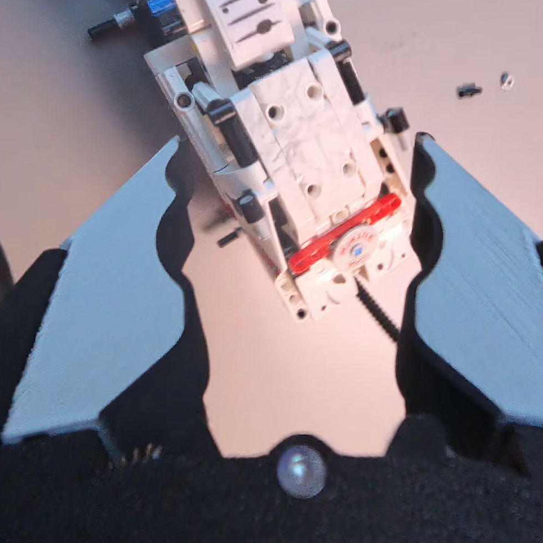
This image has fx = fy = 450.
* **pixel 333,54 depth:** 5.8 inches
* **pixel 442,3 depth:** 9.1 inches
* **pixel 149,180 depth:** 4.3 inches
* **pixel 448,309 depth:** 3.0 inches
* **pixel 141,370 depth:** 2.9 inches
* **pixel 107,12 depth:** 7.3 inches
